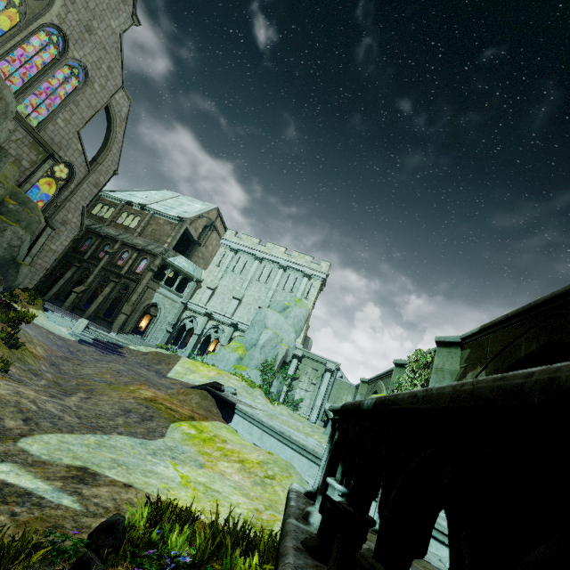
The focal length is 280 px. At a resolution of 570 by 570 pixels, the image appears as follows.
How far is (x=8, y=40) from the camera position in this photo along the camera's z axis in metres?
18.3

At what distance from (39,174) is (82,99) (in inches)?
288

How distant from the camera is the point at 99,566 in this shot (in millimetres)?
2283

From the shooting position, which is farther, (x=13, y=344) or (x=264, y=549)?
(x=13, y=344)

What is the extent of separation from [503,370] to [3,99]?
50.4 ft

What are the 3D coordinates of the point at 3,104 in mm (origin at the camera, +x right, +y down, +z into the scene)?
(-8245, -5275, 8336)

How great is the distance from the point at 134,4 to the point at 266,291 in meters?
28.6

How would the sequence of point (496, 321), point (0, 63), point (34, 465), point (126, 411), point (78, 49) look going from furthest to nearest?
1. point (0, 63)
2. point (78, 49)
3. point (126, 411)
4. point (496, 321)
5. point (34, 465)

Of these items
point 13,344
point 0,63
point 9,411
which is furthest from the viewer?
point 0,63

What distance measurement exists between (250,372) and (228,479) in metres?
20.7

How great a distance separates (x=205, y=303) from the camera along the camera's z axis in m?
32.1

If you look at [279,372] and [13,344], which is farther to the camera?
[279,372]

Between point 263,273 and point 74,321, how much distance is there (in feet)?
62.1

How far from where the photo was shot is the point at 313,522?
2.22m

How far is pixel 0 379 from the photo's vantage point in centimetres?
645

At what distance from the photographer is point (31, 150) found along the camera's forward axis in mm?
21250

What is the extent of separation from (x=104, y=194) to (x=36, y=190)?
11.9 meters

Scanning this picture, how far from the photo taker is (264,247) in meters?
35.3

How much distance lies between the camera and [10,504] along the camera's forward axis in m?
2.97

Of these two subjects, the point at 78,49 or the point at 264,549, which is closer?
the point at 264,549

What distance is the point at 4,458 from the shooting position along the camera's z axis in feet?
12.7

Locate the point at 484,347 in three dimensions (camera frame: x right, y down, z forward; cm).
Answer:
(575, 181, 823)

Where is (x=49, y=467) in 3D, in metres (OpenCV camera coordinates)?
(-3.34, 2.59, 4.05)
